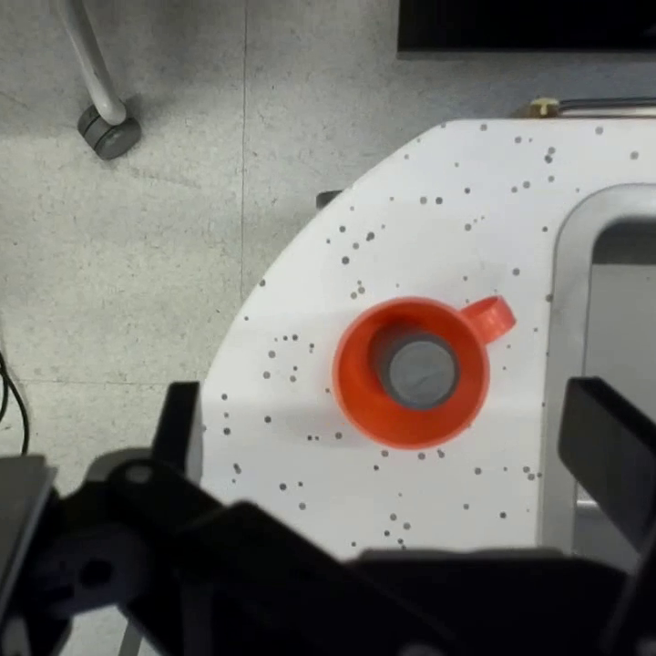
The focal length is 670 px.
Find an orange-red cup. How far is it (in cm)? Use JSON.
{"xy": [416, 428], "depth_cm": 26.7}
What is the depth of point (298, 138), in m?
0.840
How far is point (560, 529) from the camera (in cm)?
29.2
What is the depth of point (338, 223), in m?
0.287
